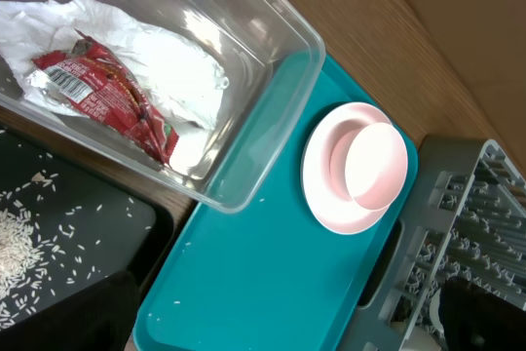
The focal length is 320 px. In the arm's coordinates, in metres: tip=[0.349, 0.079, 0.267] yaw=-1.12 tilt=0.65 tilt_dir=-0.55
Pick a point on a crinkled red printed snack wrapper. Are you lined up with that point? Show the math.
Crinkled red printed snack wrapper: at (89, 79)
Where the gripper would land, going straight down: (147, 180)
Offset right in the picture ≈ -0.047 m
Offset up in the picture ≈ 0.089 m
Picture right, in the arm's axes = (cos(yaw), sin(yaw)) = (cos(-1.12), sin(-1.12)) = (0.436, -0.900)
Picture up, in the arm's axes = (-sin(yaw), cos(yaw)) = (0.900, 0.436)
Move = offset right · picture right + offset up · picture up = -0.047 · (0.436, -0.900) + 0.089 · (0.900, 0.436) = (0.060, 0.081) m
Target = tip + move = (0.349, 0.079) + (0.060, 0.081) = (0.409, 0.160) m
Distance to move = √(0.060² + 0.081²) = 0.101 m
Lined up (within 0.02 m)? 0.101 ≥ 0.02, so no
